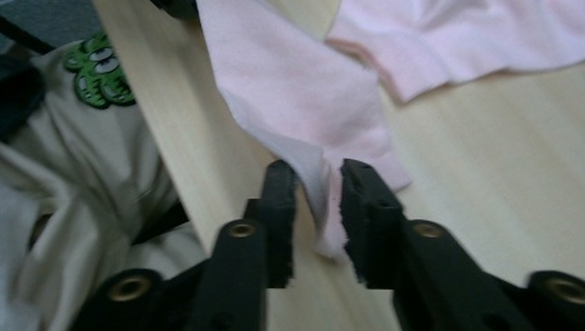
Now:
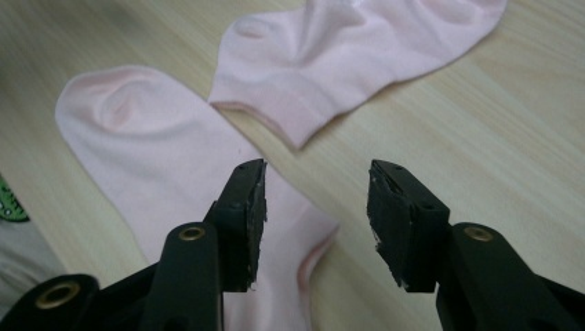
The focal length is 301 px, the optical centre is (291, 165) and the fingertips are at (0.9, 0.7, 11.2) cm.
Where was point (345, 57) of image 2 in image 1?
[464, 35]
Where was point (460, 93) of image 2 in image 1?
[563, 98]
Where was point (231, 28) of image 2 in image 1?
out of view
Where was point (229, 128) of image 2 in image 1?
[343, 64]
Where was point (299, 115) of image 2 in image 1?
[412, 73]
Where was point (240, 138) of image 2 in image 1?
[355, 76]
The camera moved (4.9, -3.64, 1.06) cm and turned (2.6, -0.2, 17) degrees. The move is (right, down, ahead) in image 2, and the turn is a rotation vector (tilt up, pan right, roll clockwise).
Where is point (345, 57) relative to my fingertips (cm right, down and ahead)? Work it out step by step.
Match in image 1: (464, 35)
Lens distortion: small
Without the rotation = (464, 35) rotated by (-2.6, 0.2, -17) degrees = (419, 7)
Disparity in x = 419 - 345 = 74 px
Pixels from centre = 419 - 291 = 128 px
Depth = (focal length * move right - pixels from centre * move ahead) / disparity = (301 * 4.9 - 128 * 1.06) / 74 = (1474.9 - 135.68) / 74 = 1339.22 / 74 = 18.1 cm
Right of the camera = (x - centre x) * depth / focal length = (345 - 291) * 18.1 / 301 = 3.2 cm
Down from the camera = (y - centre y) * depth / focal length = (57 - 165) * 18.1 / 301 = -6.5 cm
Offset = (right, down, depth) - fingertips = (3.2, -6.5, 18.1) - (0.9, 0.7, 11.2) = (2.3, -7.2, 6.9) cm
Between the fingers? no
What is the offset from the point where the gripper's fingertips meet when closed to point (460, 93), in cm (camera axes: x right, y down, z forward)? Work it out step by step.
Match in image 1: (563, 98)
Lens distortion: small
Without the rotation = (563, 98) rotated by (-2.6, 0.2, -17) degrees = (532, 36)
Disparity in x = 532 - 460 = 72 px
Pixels from centre = 532 - 291 = 241 px
Depth = (focal length * move right - pixels from centre * move ahead) / disparity = (301 * 4.9 - 241 * 1.06) / 72 = (1474.9 - 255.46) / 72 = 1219.44 / 72 = 16.9 cm
Right of the camera = (x - centre x) * depth / focal length = (460 - 291) * 16.9 / 301 = 9.5 cm
Down from the camera = (y - centre y) * depth / focal length = (93 - 165) * 16.9 / 301 = -4.0 cm
Offset = (right, down, depth) - fingertips = (9.5, -4.0, 16.9) - (0.9, 0.7, 11.2) = (8.6, -4.7, 5.7) cm
Between the fingers? no
